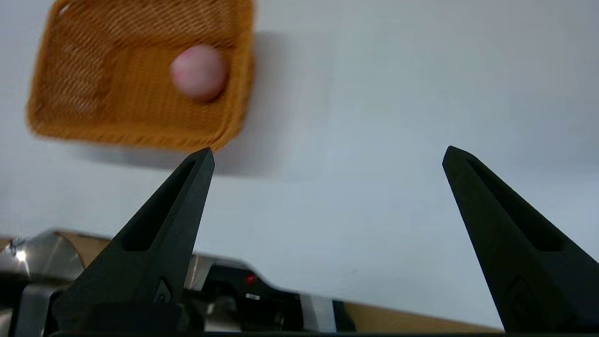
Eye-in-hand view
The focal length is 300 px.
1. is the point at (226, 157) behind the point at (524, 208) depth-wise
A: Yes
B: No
A
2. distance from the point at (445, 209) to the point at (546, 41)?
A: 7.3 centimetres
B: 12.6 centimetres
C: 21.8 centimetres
C
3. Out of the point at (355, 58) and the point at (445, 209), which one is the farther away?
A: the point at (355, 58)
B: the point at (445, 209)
A
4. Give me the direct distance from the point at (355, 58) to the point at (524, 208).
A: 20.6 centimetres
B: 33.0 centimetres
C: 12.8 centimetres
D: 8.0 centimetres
B
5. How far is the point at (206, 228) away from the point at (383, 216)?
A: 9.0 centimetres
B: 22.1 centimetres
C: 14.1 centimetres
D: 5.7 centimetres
B
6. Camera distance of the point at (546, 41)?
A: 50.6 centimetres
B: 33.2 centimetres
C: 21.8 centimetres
B
